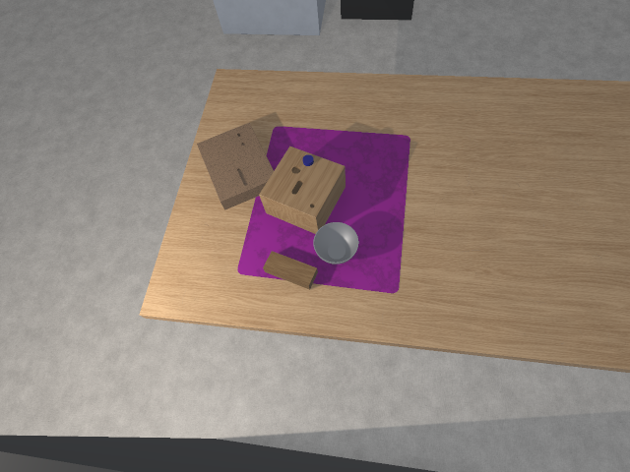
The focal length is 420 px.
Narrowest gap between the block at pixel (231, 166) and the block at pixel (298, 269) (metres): 0.149
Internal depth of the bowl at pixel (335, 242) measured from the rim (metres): 0.043
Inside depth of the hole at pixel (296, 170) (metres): 0.009
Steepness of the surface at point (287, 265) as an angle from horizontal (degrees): 0
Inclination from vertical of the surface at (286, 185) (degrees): 89
